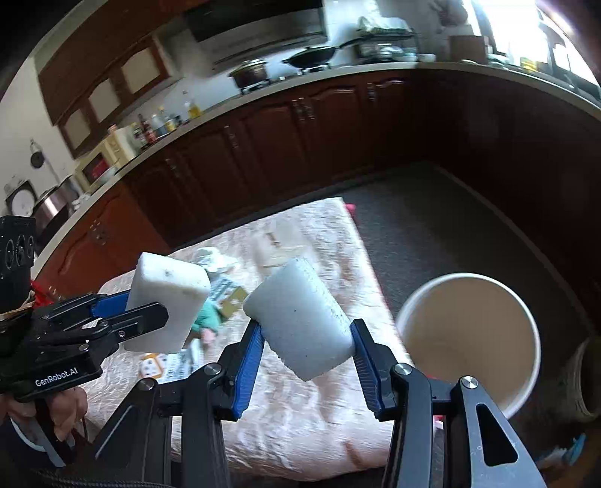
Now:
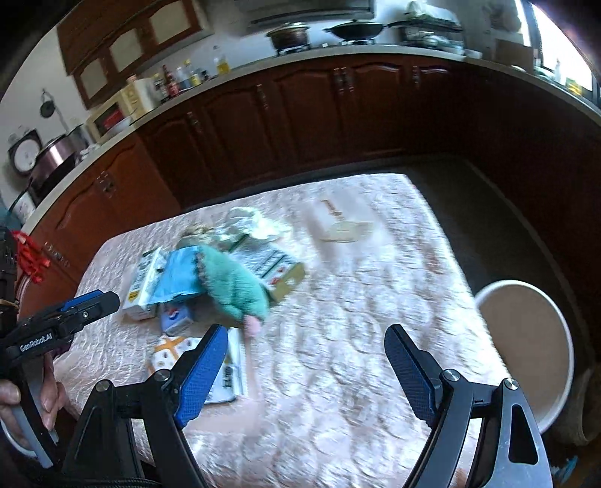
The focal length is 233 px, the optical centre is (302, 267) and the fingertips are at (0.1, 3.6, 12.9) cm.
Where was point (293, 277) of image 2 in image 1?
[237, 297]
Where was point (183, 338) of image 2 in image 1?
[162, 350]
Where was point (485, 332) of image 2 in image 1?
[390, 324]
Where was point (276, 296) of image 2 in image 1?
[225, 313]
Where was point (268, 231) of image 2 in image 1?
[220, 265]
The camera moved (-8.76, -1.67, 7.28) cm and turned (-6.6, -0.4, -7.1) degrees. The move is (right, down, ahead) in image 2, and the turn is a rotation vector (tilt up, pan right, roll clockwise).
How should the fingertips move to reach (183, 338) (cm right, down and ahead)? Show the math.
Same point in image 1: (162, 350)
Lens distortion: too large to triangulate
Estimated depth ~ 23.5 cm
Right of the camera ~ -13.8 cm
Down from the camera ~ 8.3 cm
From the fingertips = (right, down, depth) - fingertips = (-13.8, 8.3, 23.5) - (0.1, 3.6, 12.9) = (-13.9, 4.7, 10.6) cm
Is that point where the fingertips would close? no
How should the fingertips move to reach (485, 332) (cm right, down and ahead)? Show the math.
Same point in image 1: (390, 324)
Lens distortion: too large to triangulate
Estimated depth ~ 16.7 cm
Right of the camera ~ 17.7 cm
Down from the camera ~ 6.3 cm
From the fingertips = (right, down, depth) - fingertips = (17.7, 6.3, 16.7) - (0.1, 3.6, 12.9) = (17.6, 2.7, 3.8) cm
Is that point where the fingertips would close? no
